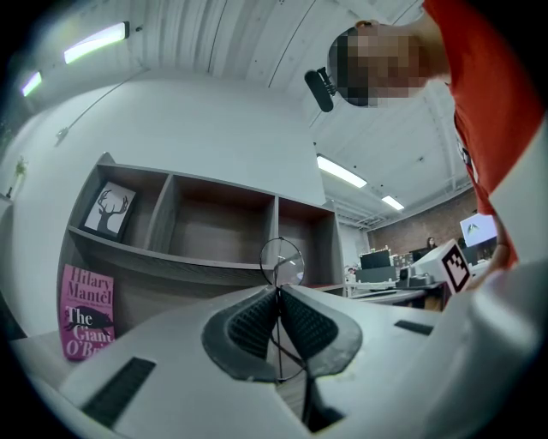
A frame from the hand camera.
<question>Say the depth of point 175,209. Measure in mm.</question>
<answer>roughly 351 mm</answer>
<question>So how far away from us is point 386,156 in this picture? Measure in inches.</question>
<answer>roughly 70.8 in</answer>
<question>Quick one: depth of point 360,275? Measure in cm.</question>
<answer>roughly 205.5 cm</answer>
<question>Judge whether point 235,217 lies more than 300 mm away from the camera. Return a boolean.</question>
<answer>true</answer>
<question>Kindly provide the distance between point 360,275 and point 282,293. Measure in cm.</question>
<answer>roughly 269.1 cm</answer>
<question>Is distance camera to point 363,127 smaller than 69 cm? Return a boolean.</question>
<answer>false</answer>
